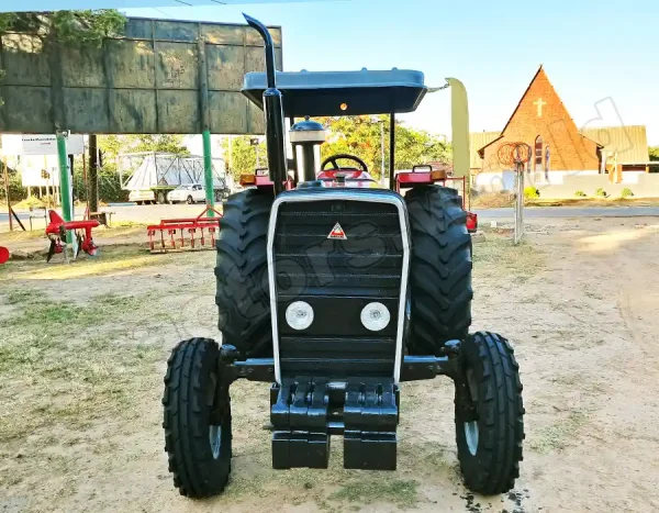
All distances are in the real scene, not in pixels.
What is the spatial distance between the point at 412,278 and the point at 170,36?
47.3 feet

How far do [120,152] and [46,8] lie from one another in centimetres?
5095

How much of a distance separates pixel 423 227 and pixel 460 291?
1.30 ft

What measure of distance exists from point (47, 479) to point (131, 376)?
1.73 metres

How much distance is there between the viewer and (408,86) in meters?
3.77

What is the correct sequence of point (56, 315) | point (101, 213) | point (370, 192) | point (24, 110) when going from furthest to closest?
point (101, 213) > point (24, 110) > point (56, 315) > point (370, 192)

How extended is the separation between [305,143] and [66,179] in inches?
462

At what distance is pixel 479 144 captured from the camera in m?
55.1

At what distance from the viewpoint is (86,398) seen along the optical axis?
15.1 feet

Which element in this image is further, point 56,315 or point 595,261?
point 595,261

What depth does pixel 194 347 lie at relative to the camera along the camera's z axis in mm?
3148

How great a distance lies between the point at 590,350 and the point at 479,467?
2.98 metres

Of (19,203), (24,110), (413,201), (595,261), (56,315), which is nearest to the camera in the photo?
(413,201)

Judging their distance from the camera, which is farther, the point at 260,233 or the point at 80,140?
the point at 80,140

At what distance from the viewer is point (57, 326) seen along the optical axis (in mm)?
6789

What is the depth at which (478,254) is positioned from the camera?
11.8 m

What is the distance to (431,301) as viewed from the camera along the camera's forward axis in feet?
10.9

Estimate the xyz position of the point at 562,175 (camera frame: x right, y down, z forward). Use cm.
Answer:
(1432, -499, 3853)

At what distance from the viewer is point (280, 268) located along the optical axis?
3008 millimetres

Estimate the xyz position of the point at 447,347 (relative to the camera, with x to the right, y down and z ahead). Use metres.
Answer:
(0.57, 0.44, 3.05)

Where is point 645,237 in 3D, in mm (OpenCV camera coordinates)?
(7014, -415, 13945)

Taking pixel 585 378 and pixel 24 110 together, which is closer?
pixel 585 378

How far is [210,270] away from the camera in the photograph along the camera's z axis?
10.5m
